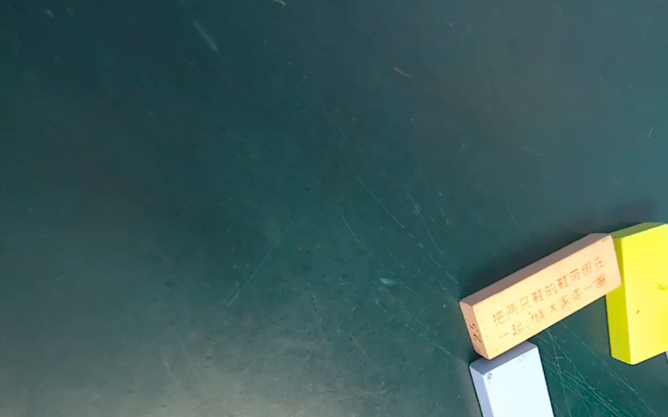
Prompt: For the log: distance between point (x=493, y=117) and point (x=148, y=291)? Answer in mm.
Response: 144 mm

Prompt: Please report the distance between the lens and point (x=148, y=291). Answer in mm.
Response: 171 mm

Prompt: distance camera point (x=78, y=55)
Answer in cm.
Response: 16.7 cm

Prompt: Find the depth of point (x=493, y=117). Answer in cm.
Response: 18.4 cm

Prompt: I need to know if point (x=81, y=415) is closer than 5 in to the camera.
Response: no

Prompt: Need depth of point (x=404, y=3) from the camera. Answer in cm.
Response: 17.8 cm

